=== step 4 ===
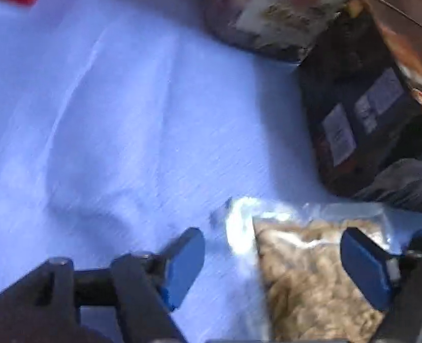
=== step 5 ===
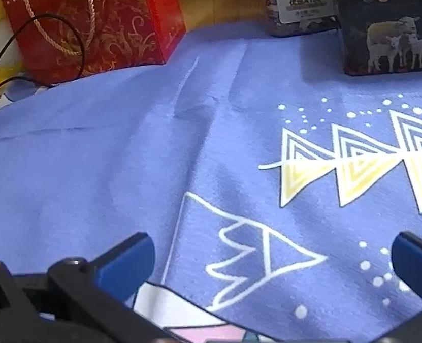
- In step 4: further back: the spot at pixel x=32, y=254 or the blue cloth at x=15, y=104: The blue cloth at x=15, y=104
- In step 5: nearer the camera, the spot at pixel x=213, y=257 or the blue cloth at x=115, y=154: The spot at pixel x=213, y=257
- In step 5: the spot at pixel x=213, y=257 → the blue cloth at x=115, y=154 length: 138 mm
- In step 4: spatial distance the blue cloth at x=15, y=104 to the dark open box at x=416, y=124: 195 mm
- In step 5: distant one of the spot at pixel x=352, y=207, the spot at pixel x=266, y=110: The spot at pixel x=266, y=110
